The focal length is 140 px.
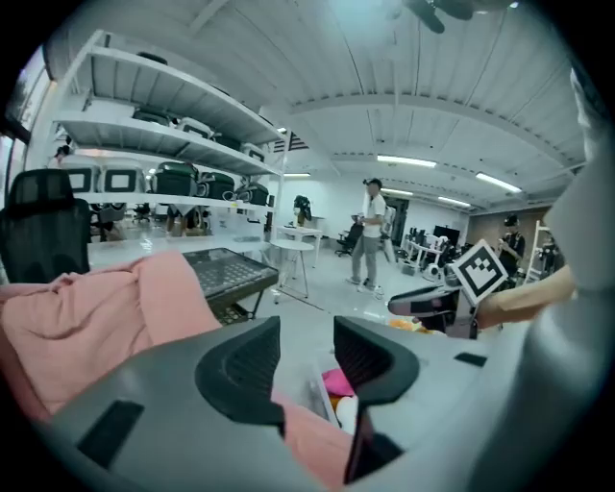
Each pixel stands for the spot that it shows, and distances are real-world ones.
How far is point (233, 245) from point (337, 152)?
3.852 m

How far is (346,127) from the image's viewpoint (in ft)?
8.016

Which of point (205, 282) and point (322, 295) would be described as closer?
point (205, 282)

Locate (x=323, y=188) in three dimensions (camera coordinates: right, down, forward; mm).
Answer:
(600, -2072, 5085)

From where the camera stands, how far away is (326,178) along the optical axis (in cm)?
498.8

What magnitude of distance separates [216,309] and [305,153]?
16.640ft

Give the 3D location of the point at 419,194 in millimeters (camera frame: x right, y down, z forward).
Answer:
(4091, -1851, 4348)

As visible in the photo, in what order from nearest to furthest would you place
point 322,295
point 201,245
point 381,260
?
point 201,245 → point 322,295 → point 381,260

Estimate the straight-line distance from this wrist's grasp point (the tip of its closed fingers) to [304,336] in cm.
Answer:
128.1

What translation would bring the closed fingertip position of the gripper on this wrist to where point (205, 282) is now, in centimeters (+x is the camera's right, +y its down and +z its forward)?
(-46.2, 11.5, 45.0)

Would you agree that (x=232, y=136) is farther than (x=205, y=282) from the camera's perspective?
Yes

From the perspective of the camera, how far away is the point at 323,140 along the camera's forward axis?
10.378 ft

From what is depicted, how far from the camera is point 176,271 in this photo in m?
0.275

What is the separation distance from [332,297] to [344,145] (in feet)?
11.703

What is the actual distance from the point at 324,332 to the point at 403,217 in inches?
210.40

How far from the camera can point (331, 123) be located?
240.1cm

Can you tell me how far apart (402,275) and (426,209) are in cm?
324.0

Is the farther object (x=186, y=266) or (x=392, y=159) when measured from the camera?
(x=392, y=159)

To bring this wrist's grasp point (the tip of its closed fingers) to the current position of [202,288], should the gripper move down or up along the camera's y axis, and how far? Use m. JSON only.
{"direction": "down", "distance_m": 0.127}

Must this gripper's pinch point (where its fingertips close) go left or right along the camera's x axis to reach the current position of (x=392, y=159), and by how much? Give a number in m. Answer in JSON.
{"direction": "right", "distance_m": 1.799}

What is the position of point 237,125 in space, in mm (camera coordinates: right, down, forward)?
(-718, -1250, 1168)

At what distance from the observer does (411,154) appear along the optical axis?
2693mm

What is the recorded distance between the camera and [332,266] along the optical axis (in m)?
3.182

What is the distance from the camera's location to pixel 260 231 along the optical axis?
5.531 ft

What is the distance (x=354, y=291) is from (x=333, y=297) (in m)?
0.433

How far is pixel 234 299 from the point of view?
56.6 centimetres

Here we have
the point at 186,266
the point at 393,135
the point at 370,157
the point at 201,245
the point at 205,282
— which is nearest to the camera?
the point at 186,266
